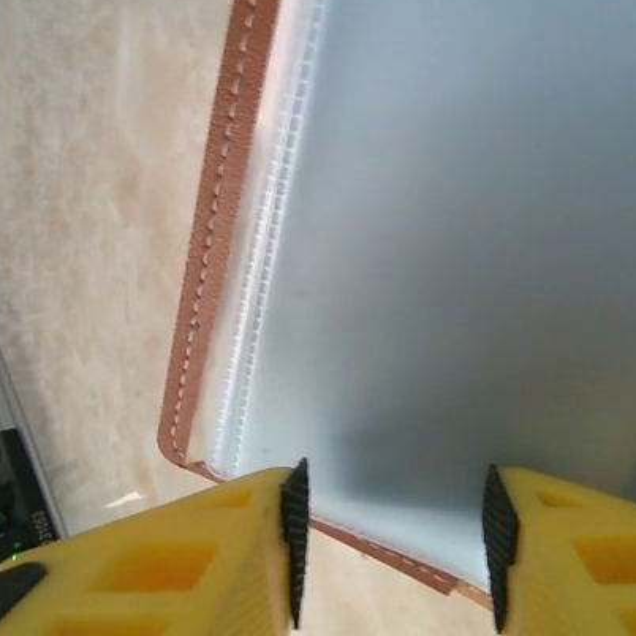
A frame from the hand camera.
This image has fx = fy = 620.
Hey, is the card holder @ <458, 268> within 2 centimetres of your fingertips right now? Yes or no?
No.
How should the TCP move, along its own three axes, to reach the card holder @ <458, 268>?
Right: 0.9 centimetres, up: 3.2 centimetres, forward: 1.2 centimetres.
